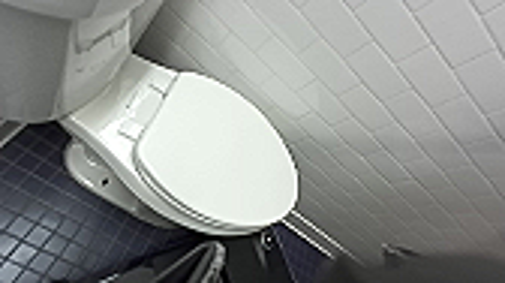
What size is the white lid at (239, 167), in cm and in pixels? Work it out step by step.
Actual size ≈ 41.3 cm
Endpoints: (157, 117), (293, 200)
Apparent size = √((293 - 157)² + (200 - 117)²) = 159 px
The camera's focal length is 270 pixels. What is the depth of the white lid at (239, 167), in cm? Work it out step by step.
Distance from the camera = focal length × actual size / apparent size = 270 × 41.3 / 159 = 70.1 cm
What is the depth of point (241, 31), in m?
0.646
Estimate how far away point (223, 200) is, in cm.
61.9
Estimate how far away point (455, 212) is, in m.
0.871
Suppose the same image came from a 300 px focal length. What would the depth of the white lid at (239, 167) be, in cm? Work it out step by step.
Distance from the camera = focal length × actual size / apparent size = 300 × 41.3 / 159 = 77.9 cm
